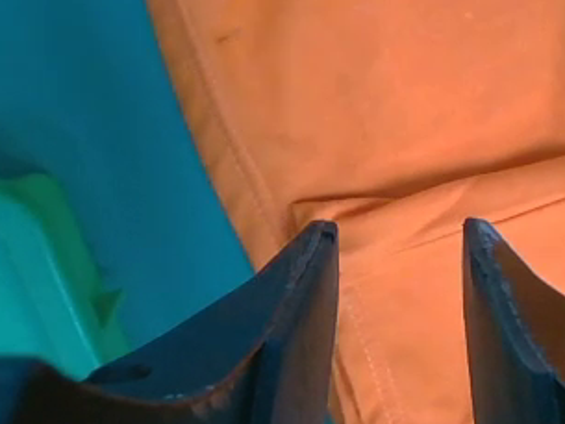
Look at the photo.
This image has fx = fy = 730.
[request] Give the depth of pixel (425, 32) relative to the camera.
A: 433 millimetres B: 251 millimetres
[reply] B
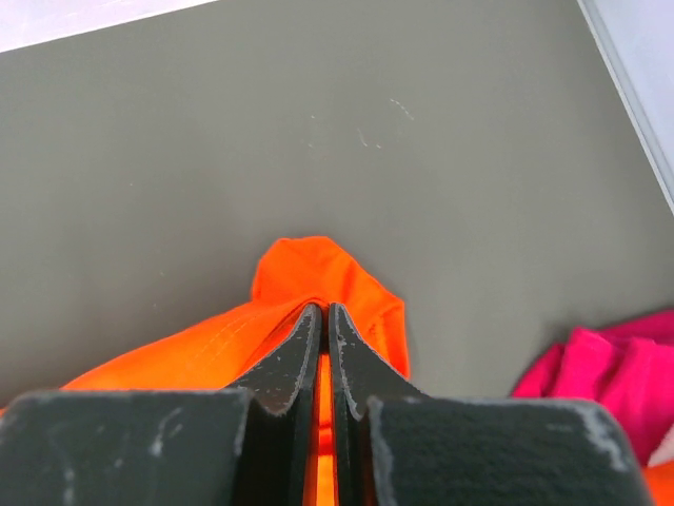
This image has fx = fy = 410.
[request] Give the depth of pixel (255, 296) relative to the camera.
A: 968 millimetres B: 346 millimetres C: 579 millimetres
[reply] B
